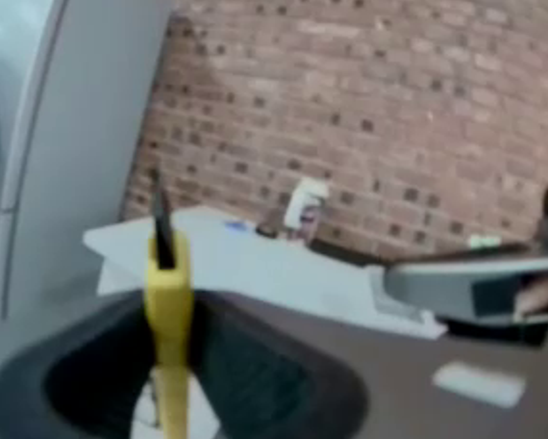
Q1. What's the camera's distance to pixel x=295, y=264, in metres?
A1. ~0.714 metres

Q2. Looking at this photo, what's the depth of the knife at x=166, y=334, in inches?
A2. ~3.8 inches

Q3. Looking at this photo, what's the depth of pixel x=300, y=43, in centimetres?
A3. ~88.2 centimetres

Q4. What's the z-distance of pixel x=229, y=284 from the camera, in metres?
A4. ~0.504 metres

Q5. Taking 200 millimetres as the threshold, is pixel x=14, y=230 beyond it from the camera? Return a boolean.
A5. True

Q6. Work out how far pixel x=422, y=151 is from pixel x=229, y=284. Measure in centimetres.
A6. ~73.0 centimetres

